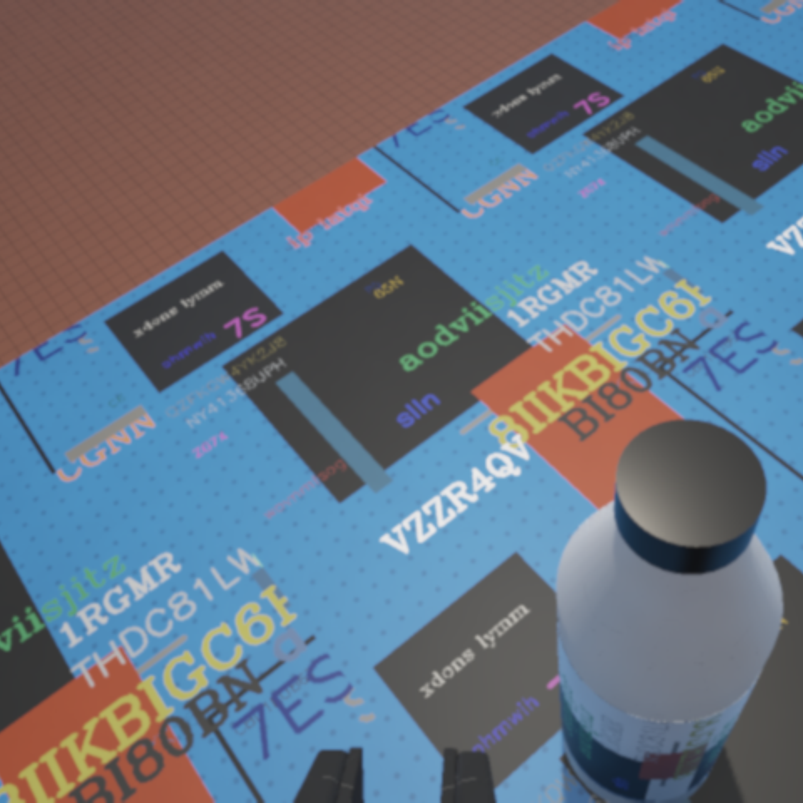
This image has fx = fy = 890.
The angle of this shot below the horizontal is 53 degrees.
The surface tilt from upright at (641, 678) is 23 degrees.
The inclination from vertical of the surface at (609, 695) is 0 degrees.
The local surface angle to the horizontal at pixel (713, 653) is 67 degrees.
